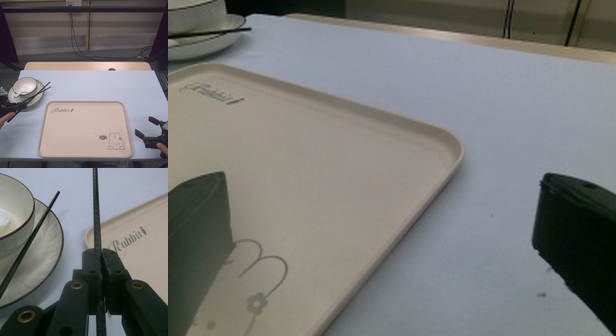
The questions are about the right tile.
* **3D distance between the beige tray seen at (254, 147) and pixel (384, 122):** 0.114 metres
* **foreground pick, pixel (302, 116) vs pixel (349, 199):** pixel (349, 199)
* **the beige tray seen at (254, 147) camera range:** 0.278 metres
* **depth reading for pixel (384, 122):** 0.300 metres
